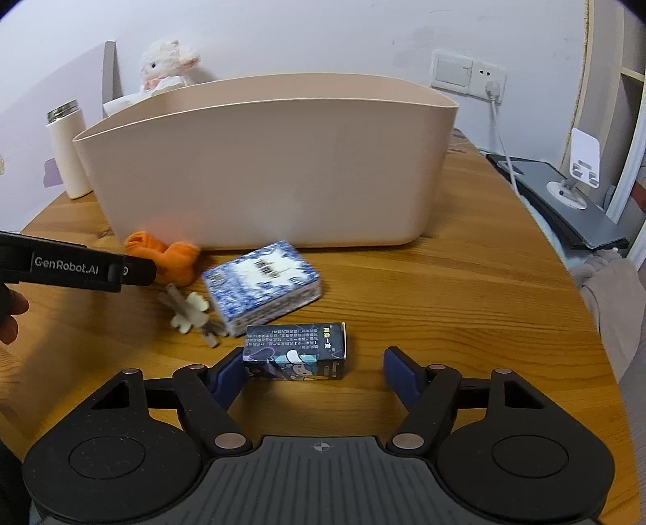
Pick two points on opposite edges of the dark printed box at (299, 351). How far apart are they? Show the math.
Real span ~ 4.6 cm
Opposite edges: (243, 353), (345, 350)
Span in pixels = sqrt((345 - 243)**2 + (353 - 350)**2) = 102 px
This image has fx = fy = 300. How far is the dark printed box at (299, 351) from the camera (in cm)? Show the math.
Distance = focal length * real span / span in pixels = 300 * 4.6 / 102 = 13.5 cm
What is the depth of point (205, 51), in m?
0.510
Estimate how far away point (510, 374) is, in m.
0.081
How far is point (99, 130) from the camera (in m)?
0.192
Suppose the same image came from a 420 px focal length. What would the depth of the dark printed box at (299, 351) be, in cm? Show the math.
Distance = focal length * real span / span in pixels = 420 * 4.6 / 102 = 18.9 cm
